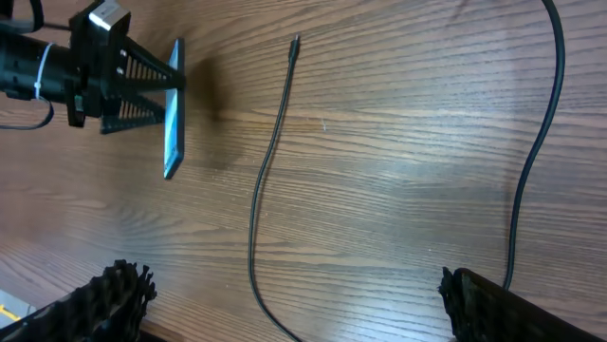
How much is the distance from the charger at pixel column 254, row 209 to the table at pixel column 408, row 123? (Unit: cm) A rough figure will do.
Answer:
22
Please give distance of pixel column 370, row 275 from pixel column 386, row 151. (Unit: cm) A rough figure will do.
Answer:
14
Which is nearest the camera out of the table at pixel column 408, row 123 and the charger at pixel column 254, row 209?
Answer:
table
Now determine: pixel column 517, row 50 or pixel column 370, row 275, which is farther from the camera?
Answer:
pixel column 370, row 275
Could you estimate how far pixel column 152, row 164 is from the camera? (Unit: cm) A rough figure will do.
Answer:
49
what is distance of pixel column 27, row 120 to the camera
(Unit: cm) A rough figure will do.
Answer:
66
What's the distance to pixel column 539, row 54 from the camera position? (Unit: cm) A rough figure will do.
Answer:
26
